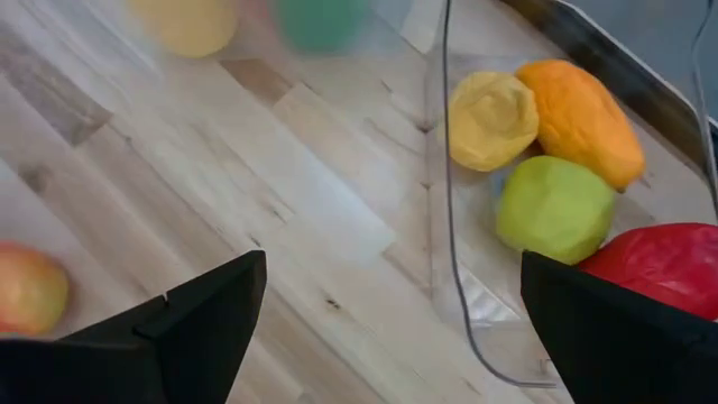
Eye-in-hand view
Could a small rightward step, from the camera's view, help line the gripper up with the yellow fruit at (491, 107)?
yes
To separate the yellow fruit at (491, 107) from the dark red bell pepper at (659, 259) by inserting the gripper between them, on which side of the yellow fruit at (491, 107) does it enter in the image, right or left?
right
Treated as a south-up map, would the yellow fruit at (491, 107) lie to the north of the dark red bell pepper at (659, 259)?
no
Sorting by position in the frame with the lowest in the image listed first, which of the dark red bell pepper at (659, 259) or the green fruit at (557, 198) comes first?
the dark red bell pepper
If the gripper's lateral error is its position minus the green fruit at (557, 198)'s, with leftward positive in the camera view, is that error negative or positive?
positive
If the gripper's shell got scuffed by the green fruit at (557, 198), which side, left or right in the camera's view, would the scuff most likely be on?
right
